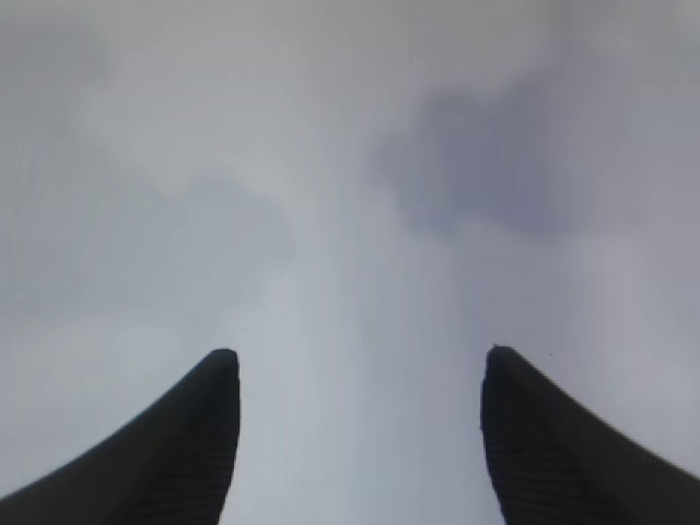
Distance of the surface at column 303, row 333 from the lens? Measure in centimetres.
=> 25.4
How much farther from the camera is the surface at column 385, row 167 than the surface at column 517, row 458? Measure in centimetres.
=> 15.4
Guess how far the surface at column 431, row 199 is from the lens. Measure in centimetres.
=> 25.1
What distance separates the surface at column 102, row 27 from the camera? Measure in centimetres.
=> 25.6
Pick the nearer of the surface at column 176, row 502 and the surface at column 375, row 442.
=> surface at column 176, row 502
